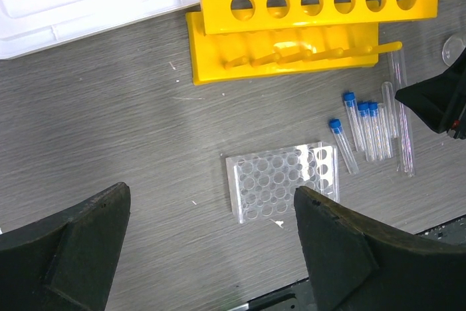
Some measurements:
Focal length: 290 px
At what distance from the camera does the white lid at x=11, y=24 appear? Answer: Somewhere near 0.281 m.
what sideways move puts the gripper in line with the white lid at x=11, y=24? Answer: About 0.199 m left, I think.
